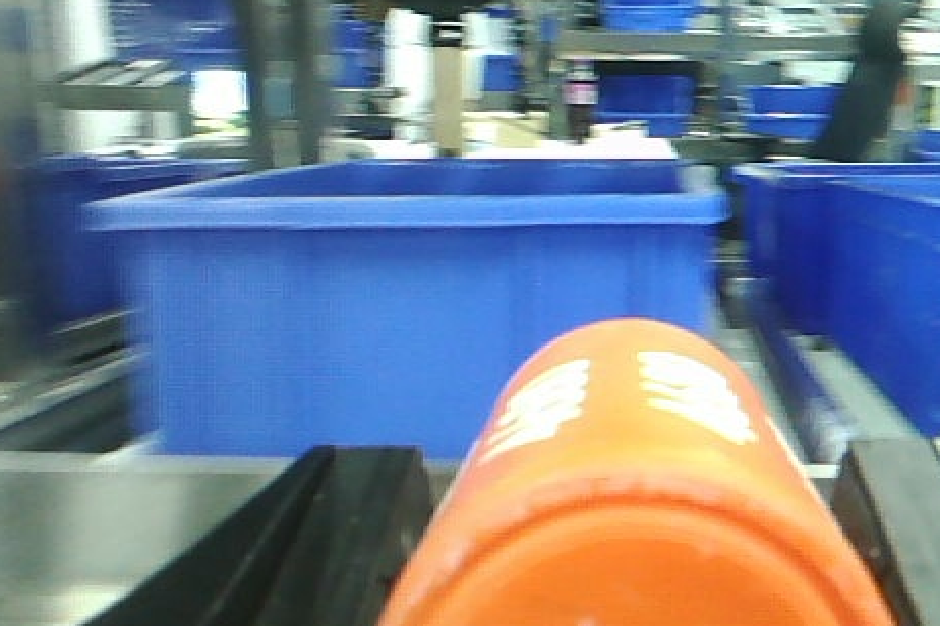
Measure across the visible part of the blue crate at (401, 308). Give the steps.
Physical span ~ 33.6 cm
Endpoints: (139, 308), (711, 308)
Apparent span = 711 - 139 = 572 px
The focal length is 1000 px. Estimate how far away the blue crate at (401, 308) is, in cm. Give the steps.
Distance = focal length * physical span / apparent span = 1000 * 33.6 / 572 = 58.7 cm
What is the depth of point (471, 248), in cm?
55.0
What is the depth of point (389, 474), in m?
0.109
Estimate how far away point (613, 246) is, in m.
0.562
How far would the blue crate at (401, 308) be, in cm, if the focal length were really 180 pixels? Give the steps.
Distance = focal length * physical span / apparent span = 180 * 33.6 / 572 = 10.6 cm
